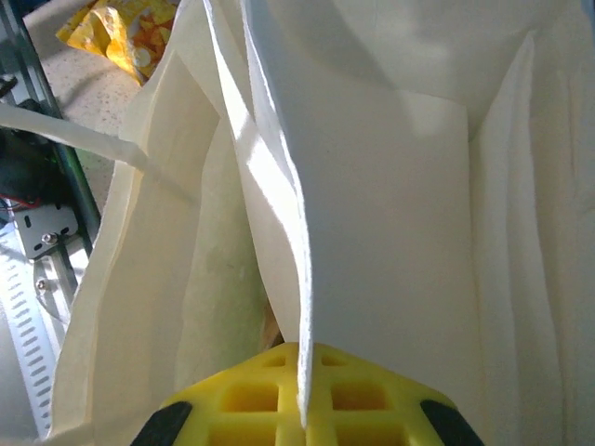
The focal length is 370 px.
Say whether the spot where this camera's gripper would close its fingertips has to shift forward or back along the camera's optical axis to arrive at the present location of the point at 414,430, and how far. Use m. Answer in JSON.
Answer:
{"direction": "back", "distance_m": 0.038}

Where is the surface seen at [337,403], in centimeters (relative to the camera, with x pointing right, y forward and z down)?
(0.8, 7.1, 3.5)

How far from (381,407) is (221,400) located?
1.17 inches

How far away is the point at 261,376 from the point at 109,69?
49.2 cm

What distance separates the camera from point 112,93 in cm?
43.7

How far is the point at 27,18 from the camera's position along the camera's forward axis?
1.621ft

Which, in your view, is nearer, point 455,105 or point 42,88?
point 455,105

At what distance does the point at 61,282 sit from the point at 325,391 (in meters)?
0.416

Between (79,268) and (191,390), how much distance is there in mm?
391

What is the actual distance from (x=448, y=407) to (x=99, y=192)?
43.4 cm

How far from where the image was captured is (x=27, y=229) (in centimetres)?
40.5

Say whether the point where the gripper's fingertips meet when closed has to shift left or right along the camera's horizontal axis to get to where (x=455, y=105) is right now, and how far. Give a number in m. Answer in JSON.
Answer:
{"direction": "right", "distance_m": 0.065}

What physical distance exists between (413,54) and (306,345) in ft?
0.393

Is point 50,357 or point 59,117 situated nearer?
point 50,357

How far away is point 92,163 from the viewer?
41.9 centimetres

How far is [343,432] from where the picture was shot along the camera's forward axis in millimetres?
57

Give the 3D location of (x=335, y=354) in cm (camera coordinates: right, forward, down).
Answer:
(0.8, 8.2, 2.9)

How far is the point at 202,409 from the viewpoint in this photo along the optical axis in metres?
0.061

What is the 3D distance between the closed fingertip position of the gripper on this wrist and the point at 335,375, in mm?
22

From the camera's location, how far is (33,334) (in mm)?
382

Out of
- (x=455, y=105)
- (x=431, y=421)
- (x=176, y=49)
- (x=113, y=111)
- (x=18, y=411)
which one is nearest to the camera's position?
(x=431, y=421)

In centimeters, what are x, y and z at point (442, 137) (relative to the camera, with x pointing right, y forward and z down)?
(6.1, 15.5, -3.8)

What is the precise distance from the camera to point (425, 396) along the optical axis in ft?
0.209

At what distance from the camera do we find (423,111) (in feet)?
0.501

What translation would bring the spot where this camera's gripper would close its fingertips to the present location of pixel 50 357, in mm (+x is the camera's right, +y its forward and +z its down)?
(-259, 281, 101)

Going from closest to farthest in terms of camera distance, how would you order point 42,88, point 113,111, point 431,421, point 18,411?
point 431,421, point 18,411, point 113,111, point 42,88

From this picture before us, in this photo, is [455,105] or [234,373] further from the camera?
[455,105]
